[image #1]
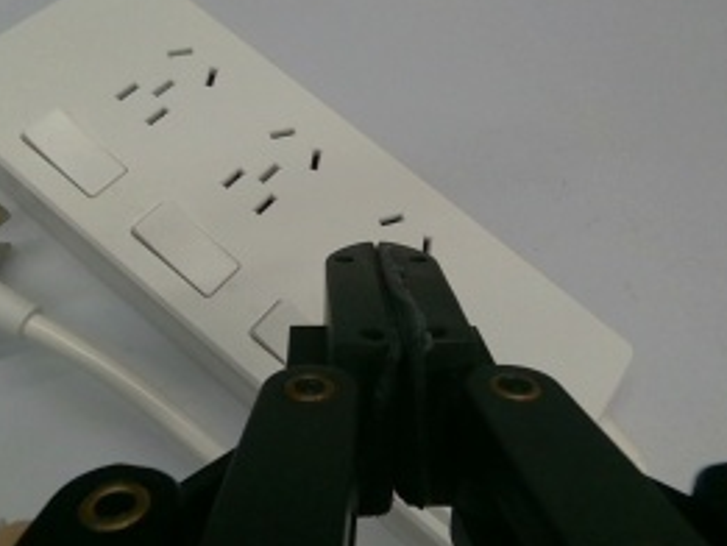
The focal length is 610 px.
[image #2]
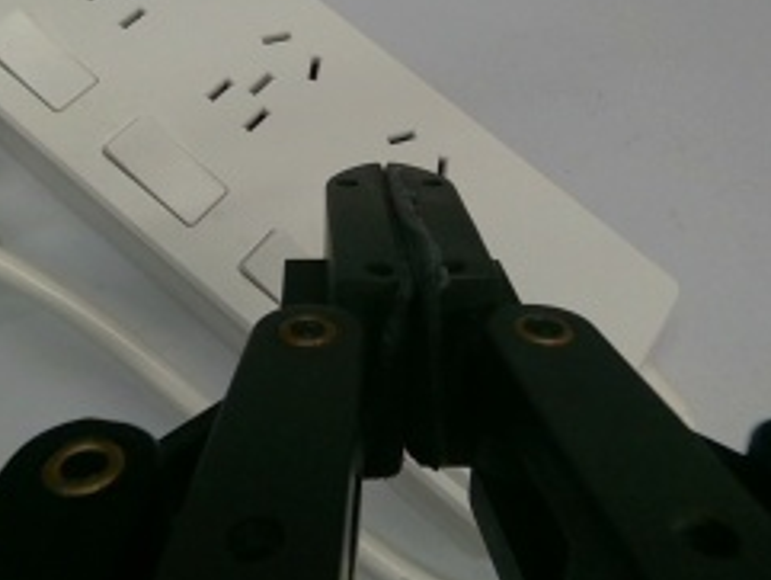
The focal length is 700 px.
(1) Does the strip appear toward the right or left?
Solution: Left
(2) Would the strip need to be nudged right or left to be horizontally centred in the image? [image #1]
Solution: Right
